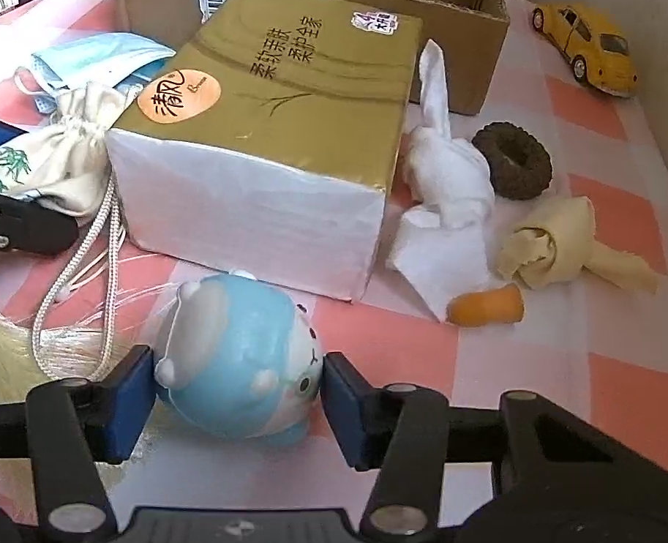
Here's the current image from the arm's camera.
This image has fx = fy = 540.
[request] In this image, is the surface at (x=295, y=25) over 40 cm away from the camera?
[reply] No.
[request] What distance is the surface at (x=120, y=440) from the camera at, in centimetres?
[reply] Roughly 9.4 cm.
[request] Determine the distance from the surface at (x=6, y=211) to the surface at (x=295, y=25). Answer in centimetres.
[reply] approx 14.0 cm
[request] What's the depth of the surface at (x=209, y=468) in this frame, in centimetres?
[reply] Depth: 15.7 cm.
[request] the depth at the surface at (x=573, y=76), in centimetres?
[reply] Its depth is about 34.9 cm.
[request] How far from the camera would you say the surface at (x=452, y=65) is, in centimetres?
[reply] Somewhere near 26.9 cm.
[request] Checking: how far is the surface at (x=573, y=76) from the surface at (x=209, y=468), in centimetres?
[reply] 34.7 cm or so.
